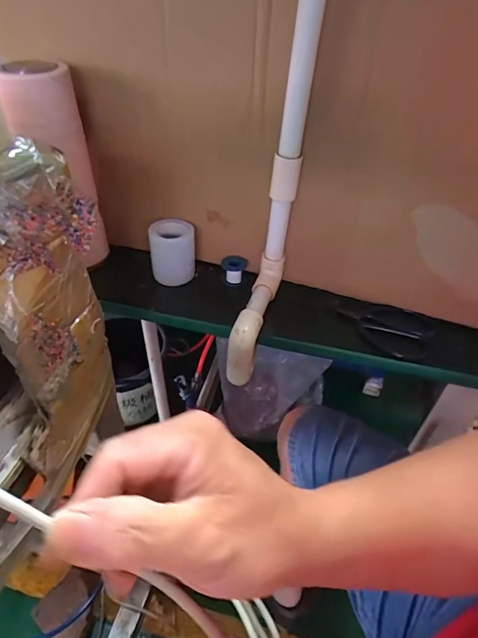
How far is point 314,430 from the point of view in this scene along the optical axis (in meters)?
0.575

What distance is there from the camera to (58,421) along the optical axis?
1.032 feet

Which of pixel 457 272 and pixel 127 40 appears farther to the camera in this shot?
pixel 457 272

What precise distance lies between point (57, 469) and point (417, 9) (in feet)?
1.134

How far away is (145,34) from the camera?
1.223 feet

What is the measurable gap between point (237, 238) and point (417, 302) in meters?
0.214

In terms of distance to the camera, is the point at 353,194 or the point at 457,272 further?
the point at 457,272

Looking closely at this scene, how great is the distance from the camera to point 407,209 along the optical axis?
379mm

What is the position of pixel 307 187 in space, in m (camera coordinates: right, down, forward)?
(0.067, -0.127, 0.407)

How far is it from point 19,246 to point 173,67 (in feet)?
0.764

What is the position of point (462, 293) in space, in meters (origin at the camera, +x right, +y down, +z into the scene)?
(0.234, -0.027, 0.438)

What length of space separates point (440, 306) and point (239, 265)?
0.226 metres

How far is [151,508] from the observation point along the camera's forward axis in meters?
0.166

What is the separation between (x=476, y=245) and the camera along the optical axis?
39.6 cm

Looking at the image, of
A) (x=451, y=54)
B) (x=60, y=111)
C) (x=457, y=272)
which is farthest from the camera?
(x=457, y=272)

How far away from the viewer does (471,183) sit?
0.334m

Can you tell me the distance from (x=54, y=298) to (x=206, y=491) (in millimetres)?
188

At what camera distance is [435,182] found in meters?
0.338

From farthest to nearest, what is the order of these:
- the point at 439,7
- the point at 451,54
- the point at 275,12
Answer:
the point at 275,12
the point at 451,54
the point at 439,7

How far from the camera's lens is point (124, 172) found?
1.536ft

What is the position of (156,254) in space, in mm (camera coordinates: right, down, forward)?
(-93, -72, 472)

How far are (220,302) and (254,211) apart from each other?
107mm

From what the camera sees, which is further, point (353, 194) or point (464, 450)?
point (353, 194)
